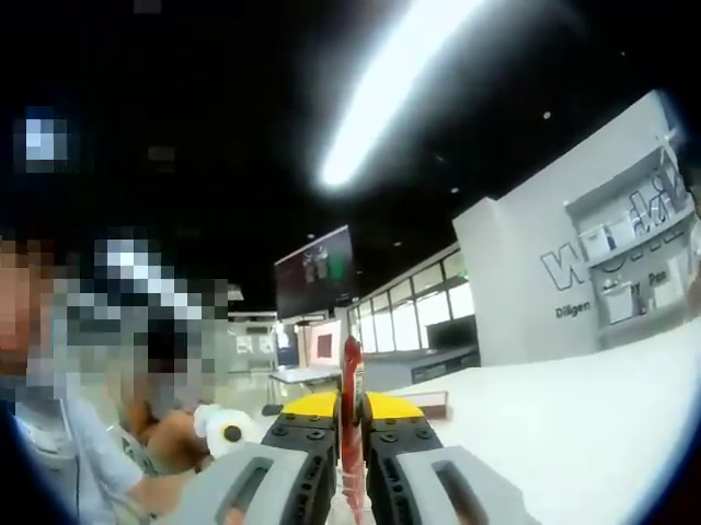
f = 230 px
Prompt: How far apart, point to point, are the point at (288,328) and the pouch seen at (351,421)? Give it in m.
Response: 6.05

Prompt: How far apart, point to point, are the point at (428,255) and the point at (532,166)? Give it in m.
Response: 2.53

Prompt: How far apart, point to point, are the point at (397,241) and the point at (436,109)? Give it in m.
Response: 2.27

